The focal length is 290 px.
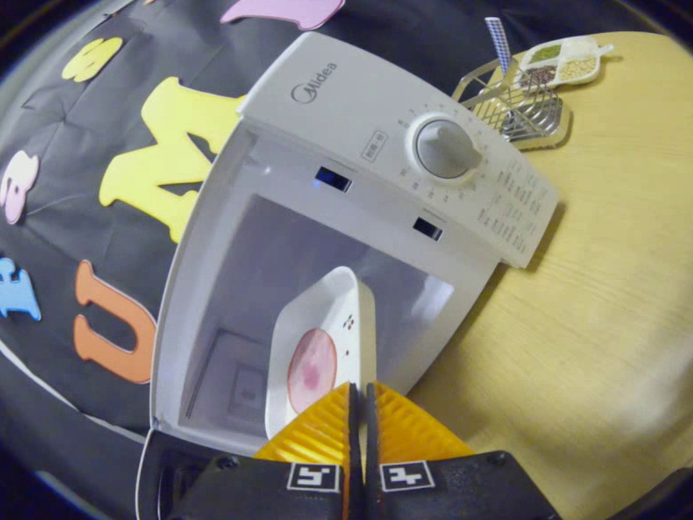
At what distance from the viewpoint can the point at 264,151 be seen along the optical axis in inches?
6.49

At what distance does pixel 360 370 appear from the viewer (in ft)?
0.47

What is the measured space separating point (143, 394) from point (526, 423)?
28.87 inches

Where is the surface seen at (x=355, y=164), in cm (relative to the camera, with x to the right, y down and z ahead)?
(0.5, -6.0, 15.0)

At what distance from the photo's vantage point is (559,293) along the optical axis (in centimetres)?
17.2

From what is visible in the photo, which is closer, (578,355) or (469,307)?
(578,355)

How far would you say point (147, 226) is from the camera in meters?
0.47

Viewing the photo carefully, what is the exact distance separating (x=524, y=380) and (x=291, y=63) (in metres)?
0.28

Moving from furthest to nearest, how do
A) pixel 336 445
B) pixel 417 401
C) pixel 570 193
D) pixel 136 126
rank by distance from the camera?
pixel 136 126
pixel 417 401
pixel 570 193
pixel 336 445

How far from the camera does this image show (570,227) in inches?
7.18

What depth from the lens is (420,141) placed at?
5.76 inches

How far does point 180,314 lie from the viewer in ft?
0.64

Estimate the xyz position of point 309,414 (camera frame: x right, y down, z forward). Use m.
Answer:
(-0.016, 0.074, 0.105)

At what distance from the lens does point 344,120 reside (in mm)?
139

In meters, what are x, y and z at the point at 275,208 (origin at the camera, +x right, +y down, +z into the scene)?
(-0.052, -0.043, 0.203)

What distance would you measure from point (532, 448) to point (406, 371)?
5.62 inches

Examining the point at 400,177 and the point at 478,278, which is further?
the point at 478,278

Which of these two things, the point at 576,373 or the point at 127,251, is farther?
the point at 127,251

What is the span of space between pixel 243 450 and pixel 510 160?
389 mm

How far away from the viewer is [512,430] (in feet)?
0.48

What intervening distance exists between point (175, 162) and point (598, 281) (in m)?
0.67

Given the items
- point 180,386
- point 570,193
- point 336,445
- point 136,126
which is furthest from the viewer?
point 136,126

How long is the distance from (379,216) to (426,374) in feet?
0.62
